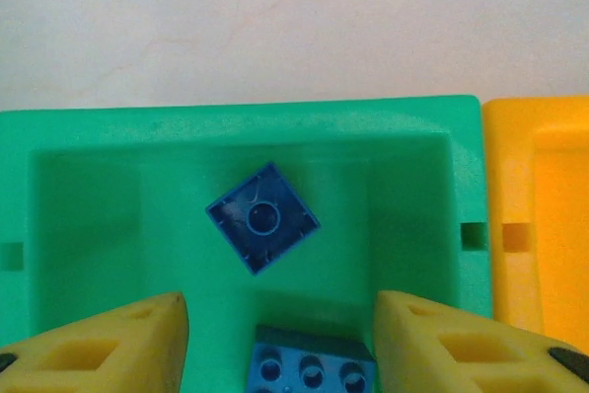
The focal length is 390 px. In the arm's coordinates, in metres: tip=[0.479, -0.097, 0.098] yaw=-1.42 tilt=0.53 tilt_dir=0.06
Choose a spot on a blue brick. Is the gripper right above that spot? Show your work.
Blue brick: at (311, 373)
Where the gripper would land: (273, 271)
Gap right in the image ≈ 0.013 m
Gap up in the image ≈ -0.039 m
Image right, in the arm's axes = (cos(yaw), sin(yaw)) = (cos(-1.42), sin(-1.42)) = (0.150, -0.989)
Image up, in the arm's axes = (-sin(yaw), cos(yaw)) = (0.989, 0.150)
Move = gap right * image right + gap up * image up = 0.013 * (0.150, -0.989) + (-0.039) * (0.989, 0.150) = (-0.037, -0.019) m
New position = tip + move = (0.479, -0.097) + (-0.037, -0.019) = (0.442, -0.116) m
Distance to move = sqrt((-0.037)^2 + (-0.019)^2) = 0.042 m
Lined up (within 0.02 m)? 0.042 >= 0.02, so no
